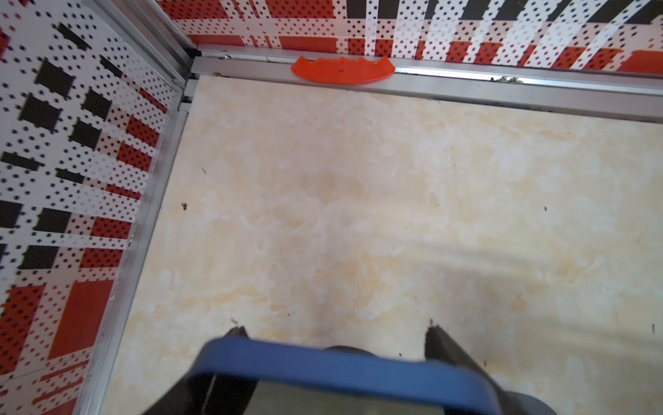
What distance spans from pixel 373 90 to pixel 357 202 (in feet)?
0.402

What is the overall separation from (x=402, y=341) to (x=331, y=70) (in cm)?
26.6

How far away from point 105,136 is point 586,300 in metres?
0.467

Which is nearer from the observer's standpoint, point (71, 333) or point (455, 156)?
point (455, 156)

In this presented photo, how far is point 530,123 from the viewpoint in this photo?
0.220 m

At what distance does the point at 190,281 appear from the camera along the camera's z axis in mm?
227

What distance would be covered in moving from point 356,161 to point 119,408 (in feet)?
0.960

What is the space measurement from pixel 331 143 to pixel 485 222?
0.157m

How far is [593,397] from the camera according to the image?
0.578 ft

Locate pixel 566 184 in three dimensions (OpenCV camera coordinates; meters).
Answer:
(0.208, -0.019, 0.207)

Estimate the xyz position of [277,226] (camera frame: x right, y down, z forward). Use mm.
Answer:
(-51, 17, 228)

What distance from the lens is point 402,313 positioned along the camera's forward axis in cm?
20.2

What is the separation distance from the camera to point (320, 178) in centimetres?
23.2

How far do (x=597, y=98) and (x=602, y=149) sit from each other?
6.4 centimetres

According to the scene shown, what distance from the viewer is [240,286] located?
221mm

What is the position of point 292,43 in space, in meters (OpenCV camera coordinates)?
(-0.046, -0.180, 0.280)

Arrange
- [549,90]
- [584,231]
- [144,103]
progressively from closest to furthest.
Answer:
[584,231]
[549,90]
[144,103]

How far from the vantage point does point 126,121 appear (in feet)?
0.890

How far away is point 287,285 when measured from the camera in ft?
0.710

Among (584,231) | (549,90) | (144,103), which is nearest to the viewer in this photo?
(584,231)

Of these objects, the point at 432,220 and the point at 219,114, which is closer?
the point at 432,220

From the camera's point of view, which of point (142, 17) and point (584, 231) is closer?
point (584, 231)

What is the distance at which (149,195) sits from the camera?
0.302 metres
